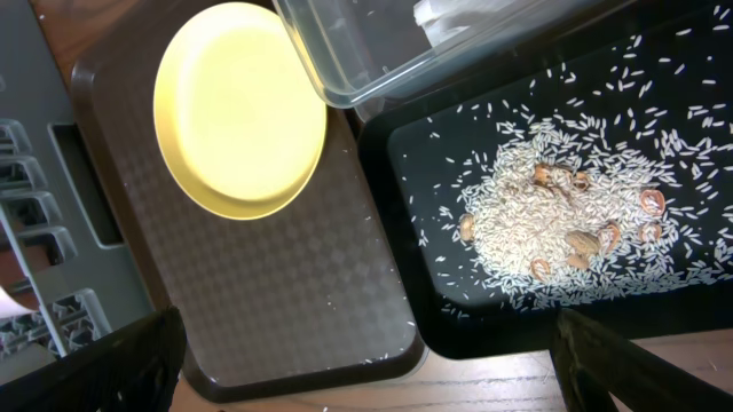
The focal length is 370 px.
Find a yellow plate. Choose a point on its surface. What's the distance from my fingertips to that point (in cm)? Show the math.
Where the fingertips would meet: pixel (362, 340), depth ≈ 9.5 cm
Yellow plate: pixel (237, 104), depth ≈ 34.1 cm
Forward = object depth − fingertip depth = 34.1 − 9.5 = 24.6 cm
Right of the fingertips ≈ -11.5 cm
Down from the fingertips ≈ -12.7 cm
Total distance = √(forward² + right² + down²) = √(24.6² + (-11.5)² + (-12.7)²) = 30.0 cm
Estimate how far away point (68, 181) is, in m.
0.398
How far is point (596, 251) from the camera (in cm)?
25.6
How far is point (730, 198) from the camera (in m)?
0.226
